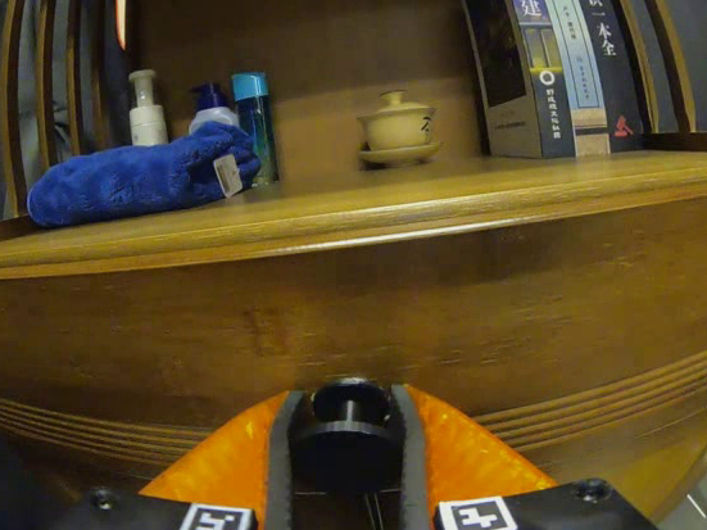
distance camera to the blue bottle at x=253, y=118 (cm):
43
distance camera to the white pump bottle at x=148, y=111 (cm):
43
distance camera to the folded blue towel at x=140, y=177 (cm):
26
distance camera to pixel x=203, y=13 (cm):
44
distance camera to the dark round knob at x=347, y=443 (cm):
11
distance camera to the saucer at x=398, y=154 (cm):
41
